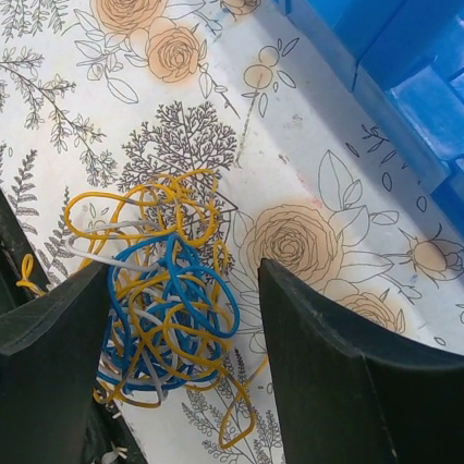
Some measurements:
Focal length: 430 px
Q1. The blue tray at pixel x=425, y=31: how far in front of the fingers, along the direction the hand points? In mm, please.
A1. 21mm

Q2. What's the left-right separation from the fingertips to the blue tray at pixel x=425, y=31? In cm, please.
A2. Right: 6.0cm

